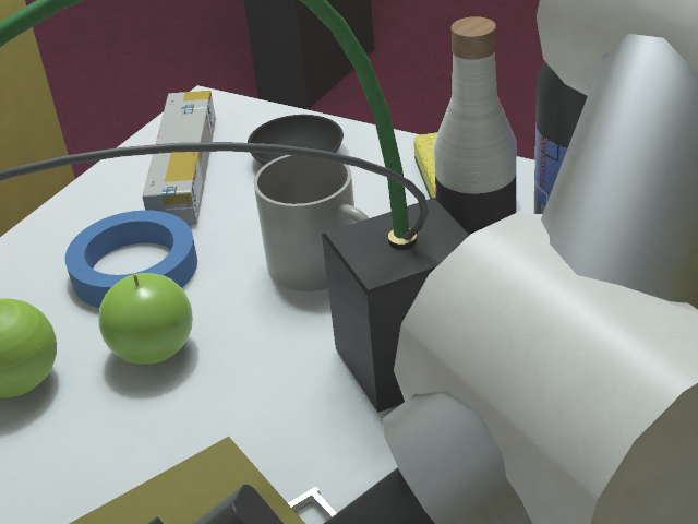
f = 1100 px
does the mug at (303, 222) sit closer to the lens than pixel (486, 314) does
Yes or no?
No.
what depth is the bottle at (476, 134) at
76.8 centimetres.
Depth-wise, which is further back, the box at (181, 170) or pixel (193, 393)?
The box at (181, 170).
pixel (334, 254) vs pixel (430, 284), which is further away
Pixel (334, 254).
At what distance from the camera does pixel (177, 320) appear?
81.6 centimetres.
camera to pixel (486, 135) distance pls
76.9 centimetres.
At what distance from the camera does pixel (29, 355) appear?
79.5 centimetres.
What's the as-the-crow-flies distance from pixel (29, 355) to pixel (486, 314)?
47.8 centimetres.
